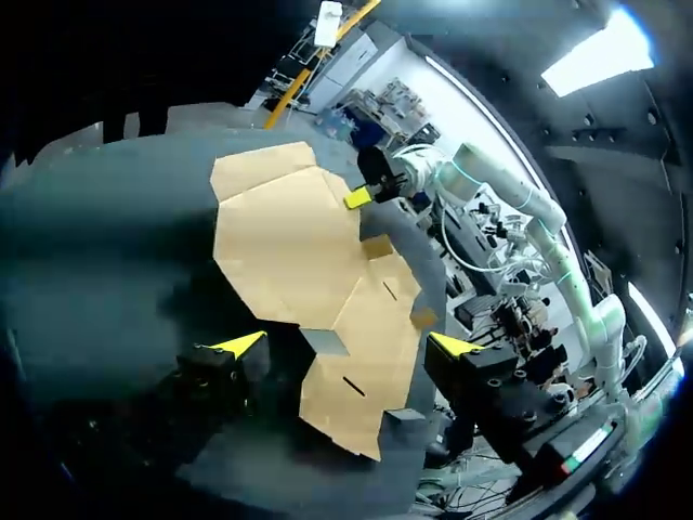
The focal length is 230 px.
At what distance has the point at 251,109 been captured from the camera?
2298 millimetres

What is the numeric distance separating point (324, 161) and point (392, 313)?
0.466 m

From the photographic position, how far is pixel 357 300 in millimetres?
356

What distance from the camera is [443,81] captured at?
3506 millimetres

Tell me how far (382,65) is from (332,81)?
4.388 ft

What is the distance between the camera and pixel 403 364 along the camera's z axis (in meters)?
0.333

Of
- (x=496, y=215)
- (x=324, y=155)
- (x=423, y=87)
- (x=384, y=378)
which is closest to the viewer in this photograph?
(x=384, y=378)

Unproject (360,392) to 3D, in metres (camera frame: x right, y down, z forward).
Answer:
(0.015, 0.177, 0.255)

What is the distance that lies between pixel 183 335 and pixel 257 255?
0.371 ft

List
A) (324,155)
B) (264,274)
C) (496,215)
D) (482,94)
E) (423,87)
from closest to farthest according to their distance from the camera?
(264,274)
(324,155)
(496,215)
(482,94)
(423,87)

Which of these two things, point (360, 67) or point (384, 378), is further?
point (360, 67)

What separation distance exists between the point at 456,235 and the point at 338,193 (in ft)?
4.109

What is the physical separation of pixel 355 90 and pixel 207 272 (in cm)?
489.1

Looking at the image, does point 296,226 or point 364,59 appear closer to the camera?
point 296,226

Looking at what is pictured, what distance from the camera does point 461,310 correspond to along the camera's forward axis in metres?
1.857

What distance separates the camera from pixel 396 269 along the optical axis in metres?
0.485

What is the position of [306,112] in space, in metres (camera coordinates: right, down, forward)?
(-0.783, -2.688, 3.677)

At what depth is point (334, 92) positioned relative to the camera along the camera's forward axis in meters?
3.624

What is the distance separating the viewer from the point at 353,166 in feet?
2.574

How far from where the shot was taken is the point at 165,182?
0.768ft

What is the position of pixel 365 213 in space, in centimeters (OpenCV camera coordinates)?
(4.4, -10.6, 59.0)

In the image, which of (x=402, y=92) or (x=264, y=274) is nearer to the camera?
(x=264, y=274)

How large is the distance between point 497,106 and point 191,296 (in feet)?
16.983
